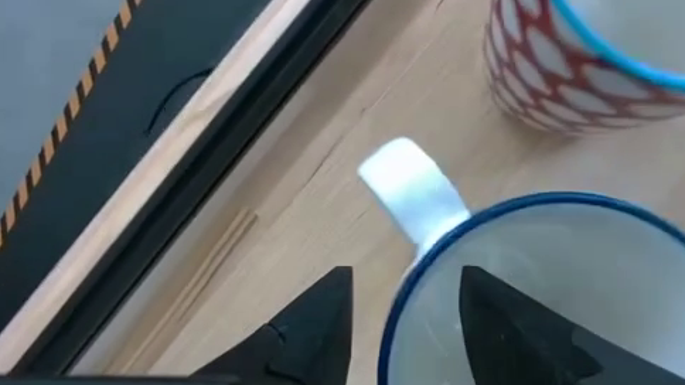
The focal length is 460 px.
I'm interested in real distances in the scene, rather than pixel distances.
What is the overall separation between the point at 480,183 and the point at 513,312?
130mm

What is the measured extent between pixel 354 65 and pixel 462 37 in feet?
0.210

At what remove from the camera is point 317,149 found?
218 millimetres

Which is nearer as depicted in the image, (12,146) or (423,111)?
(423,111)

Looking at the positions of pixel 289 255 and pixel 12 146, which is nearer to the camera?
pixel 289 255

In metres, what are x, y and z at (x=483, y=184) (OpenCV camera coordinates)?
(0.063, -0.003, 0.200)

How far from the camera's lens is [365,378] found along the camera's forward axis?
0.201 m

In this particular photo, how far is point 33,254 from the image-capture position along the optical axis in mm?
1104

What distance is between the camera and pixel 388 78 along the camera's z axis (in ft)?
0.713

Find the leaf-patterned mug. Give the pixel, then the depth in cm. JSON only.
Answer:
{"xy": [538, 55], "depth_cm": 13.1}

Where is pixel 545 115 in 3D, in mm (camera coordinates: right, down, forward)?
(74, -28, 163)

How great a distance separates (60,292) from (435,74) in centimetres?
22.4

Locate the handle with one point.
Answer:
(402,191)

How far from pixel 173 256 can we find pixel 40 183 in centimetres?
107.4

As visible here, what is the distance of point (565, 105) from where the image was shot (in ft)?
0.470

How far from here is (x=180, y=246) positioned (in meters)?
0.245

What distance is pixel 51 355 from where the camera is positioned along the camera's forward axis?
24.7cm

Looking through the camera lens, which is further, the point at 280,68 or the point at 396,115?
the point at 280,68

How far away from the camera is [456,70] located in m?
0.205
